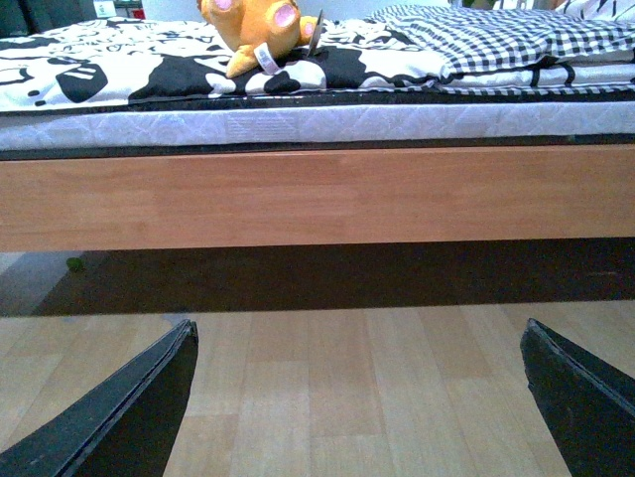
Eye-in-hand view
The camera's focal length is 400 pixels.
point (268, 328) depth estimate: 35.1 in
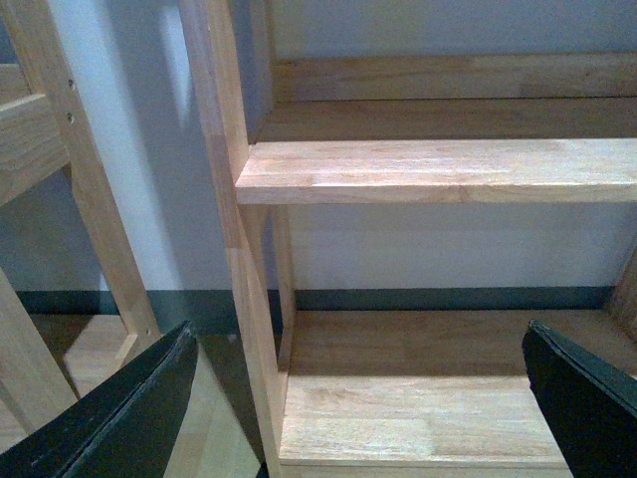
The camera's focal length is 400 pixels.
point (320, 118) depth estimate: 19.6 in
